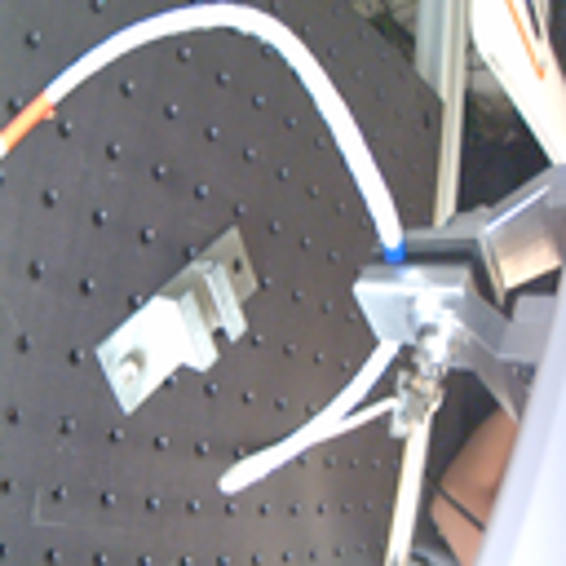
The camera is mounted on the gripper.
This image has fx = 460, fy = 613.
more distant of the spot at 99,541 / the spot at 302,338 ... The spot at 302,338.
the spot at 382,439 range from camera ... 33.7 cm.
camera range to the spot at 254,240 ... 26.1 cm.
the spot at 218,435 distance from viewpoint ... 24.8 cm.
